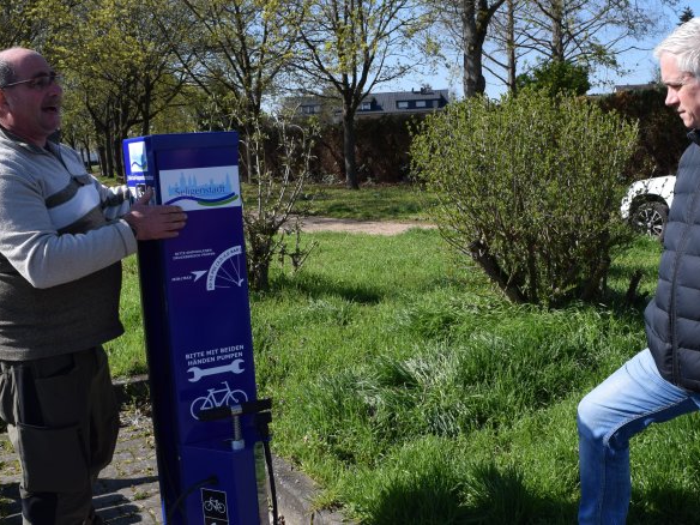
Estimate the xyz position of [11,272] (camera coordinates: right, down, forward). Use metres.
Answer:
(-1.12, 0.03, 2.96)

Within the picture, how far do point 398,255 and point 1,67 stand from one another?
835cm

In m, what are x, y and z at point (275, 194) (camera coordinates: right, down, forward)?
(-0.81, -0.74, 9.58)

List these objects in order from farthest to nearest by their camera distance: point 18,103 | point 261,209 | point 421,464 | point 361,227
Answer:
point 361,227, point 261,209, point 421,464, point 18,103

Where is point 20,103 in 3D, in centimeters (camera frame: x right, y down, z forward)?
(-110, -53, 298)

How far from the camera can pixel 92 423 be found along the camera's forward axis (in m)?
3.25

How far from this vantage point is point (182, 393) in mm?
3152

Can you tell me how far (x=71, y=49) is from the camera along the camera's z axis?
25.3m

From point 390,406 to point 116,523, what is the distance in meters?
1.50

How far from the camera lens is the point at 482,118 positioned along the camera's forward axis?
6.36 meters

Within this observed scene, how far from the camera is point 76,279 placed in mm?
2988

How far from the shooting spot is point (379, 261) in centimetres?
1049

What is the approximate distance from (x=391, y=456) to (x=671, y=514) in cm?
128

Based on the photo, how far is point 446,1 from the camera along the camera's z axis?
22.0 metres

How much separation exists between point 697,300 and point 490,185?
3.66m

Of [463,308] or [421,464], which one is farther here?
[463,308]

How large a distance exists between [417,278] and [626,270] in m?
2.11

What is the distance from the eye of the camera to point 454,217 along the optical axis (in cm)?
652

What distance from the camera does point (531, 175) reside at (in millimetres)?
6106

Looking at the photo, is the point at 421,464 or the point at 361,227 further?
the point at 361,227

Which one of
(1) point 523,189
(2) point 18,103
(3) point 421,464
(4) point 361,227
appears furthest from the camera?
(4) point 361,227

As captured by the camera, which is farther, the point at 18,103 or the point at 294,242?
the point at 294,242

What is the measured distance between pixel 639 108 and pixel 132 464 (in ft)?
66.9
